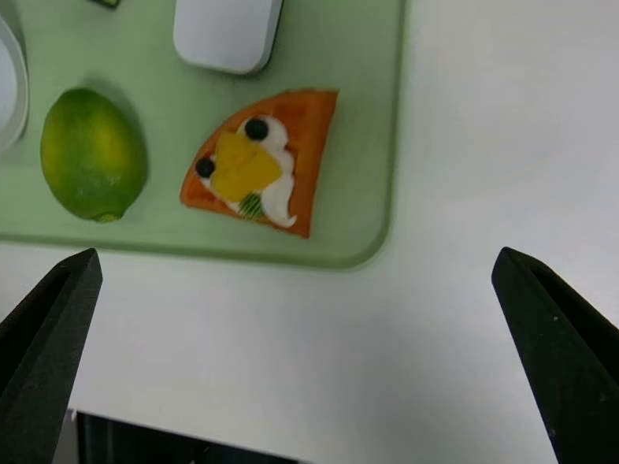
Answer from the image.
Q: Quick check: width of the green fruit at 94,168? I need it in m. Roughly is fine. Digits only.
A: 0.07
